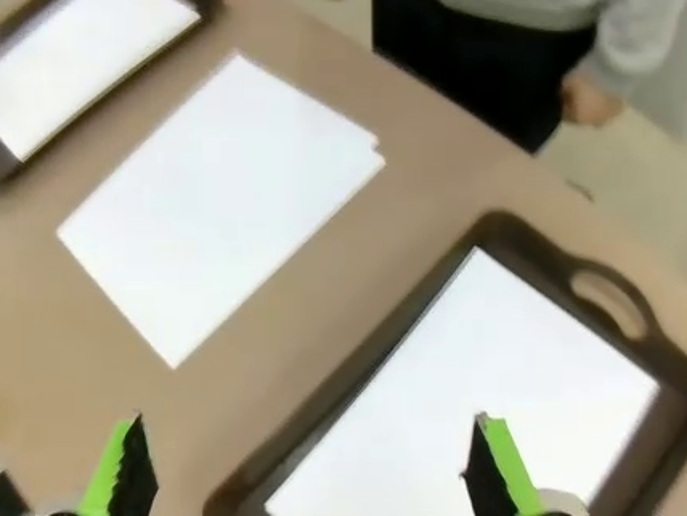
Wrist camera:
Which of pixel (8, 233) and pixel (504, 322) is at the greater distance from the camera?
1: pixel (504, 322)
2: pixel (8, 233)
2

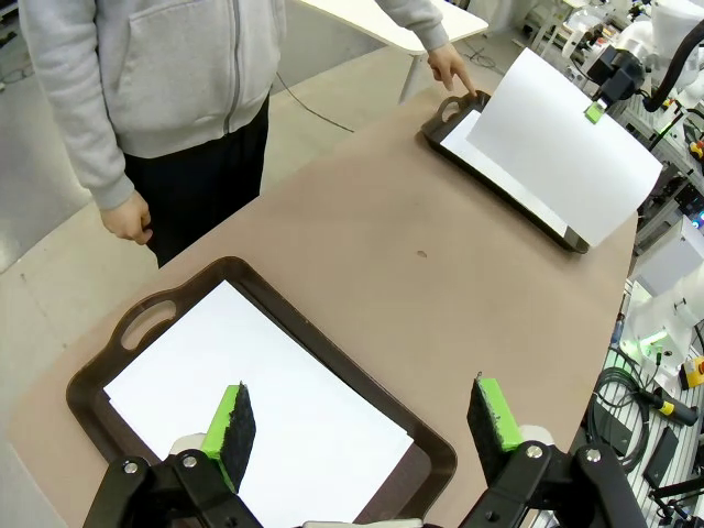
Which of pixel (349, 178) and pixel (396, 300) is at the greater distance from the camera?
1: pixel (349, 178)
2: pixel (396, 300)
1

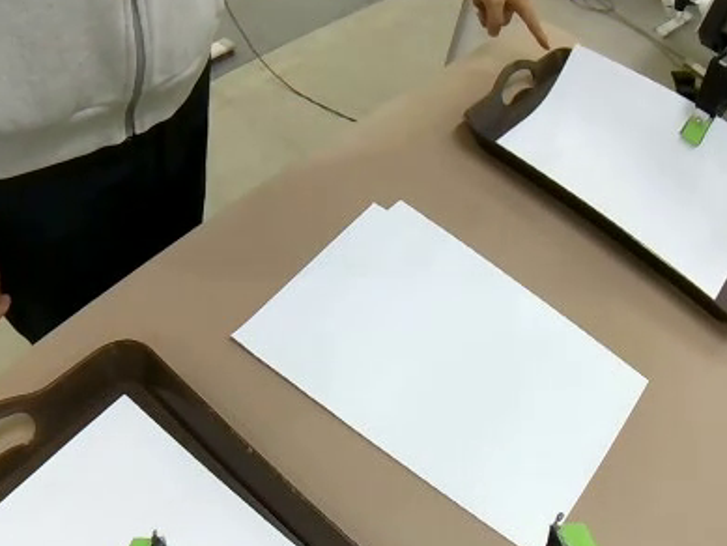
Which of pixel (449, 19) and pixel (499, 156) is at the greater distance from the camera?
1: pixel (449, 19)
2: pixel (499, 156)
1

